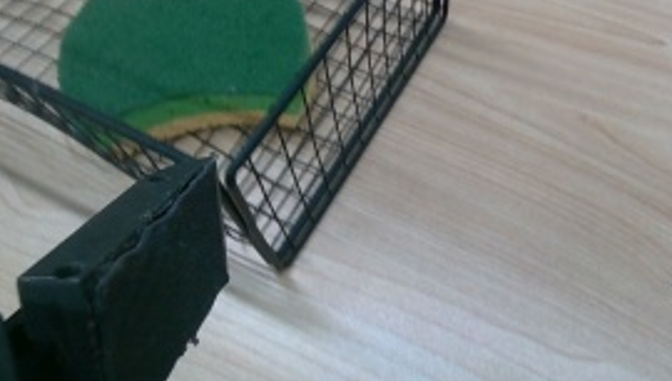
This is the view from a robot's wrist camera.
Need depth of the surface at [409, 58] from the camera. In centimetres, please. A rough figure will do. approx. 24cm
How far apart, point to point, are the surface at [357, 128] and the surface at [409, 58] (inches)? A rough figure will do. approx. 2in
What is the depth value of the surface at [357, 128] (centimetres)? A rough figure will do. approx. 23cm
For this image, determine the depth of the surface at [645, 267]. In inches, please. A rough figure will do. approx. 7in
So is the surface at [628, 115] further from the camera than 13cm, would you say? yep
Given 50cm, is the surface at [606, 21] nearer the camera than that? yep
